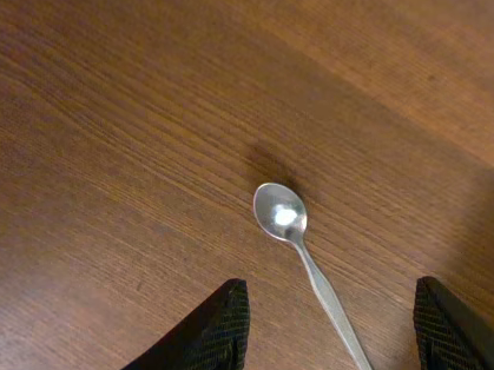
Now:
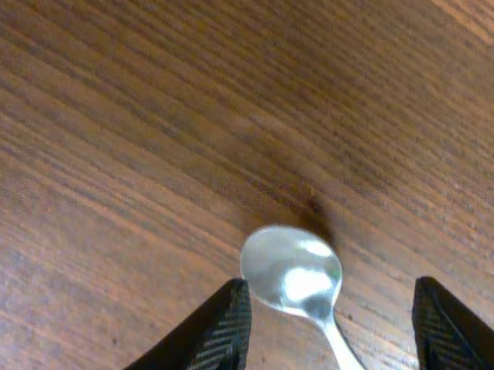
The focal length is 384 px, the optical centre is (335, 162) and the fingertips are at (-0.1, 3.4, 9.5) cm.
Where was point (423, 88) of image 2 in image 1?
[343, 120]
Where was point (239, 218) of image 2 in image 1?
[250, 188]
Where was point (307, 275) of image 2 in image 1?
[287, 215]
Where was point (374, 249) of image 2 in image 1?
[323, 203]
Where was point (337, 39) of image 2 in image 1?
[298, 98]
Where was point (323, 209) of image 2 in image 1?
[295, 182]
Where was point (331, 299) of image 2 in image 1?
[301, 229]
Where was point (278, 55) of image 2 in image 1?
[270, 107]
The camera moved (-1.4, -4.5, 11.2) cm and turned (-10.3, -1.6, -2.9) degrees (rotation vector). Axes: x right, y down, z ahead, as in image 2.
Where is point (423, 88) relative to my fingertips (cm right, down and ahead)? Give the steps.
In image 1: (343, 120)
Lens distortion: small
With the camera's turn undone = (343, 120) rotated by (10.3, 1.6, 2.9) degrees = (358, 49)
Parallax in x = 358 - 423 = -65 px
Pixels from centre = 358 - 335 = 23 px
Depth = (focal length * move right - pixels from centre * move ahead) / parallax = (384 * (-1.4) - 23 * 11.2) / (-65) = (-537.6 - 257.6) / (-65) = -795.2 / (-65) = 12.2 cm
Right of the camera = (x - centre x) * depth / focal length = (423 - 335) * 12.2 / 384 = 2.8 cm
Down from the camera = (y - centre y) * depth / focal length = (88 - 162) * 12.2 / 384 = -2.4 cm
Offset = (right, down, depth) - fingertips = (2.8, -2.4, 12.2) - (-0.1, 3.4, 9.5) = (2.9, -5.8, 2.7) cm
If I closed now, would that point be between the fingertips? no
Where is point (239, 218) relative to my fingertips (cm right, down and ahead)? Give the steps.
In image 1: (250, 188)
Lens distortion: small
With the camera's turn undone = (250, 188) rotated by (10.3, 1.6, 2.9) degrees = (261, 115)
Parallax in y = 115 - 218 = -103 px
Pixels from centre = 115 - 162 = -47 px
Depth = (focal length * move down - pixels from centre * move ahead) / parallax = (384 * (-4.5) - (-47) * 11.2) / (-103) = (-1728 - (-526.4)) / (-103) = -1201.6 / (-103) = 11.7 cm
Right of the camera = (x - centre x) * depth / focal length = (239 - 335) * 11.7 / 384 = -2.9 cm
Down from the camera = (y - centre y) * depth / focal length = (218 - 162) * 11.7 / 384 = 1.7 cm
Offset = (right, down, depth) - fingertips = (-2.9, 1.7, 11.7) - (-0.1, 3.4, 9.5) = (-2.8, -1.7, 2.2) cm
If I closed now, would that point be between the fingertips? no
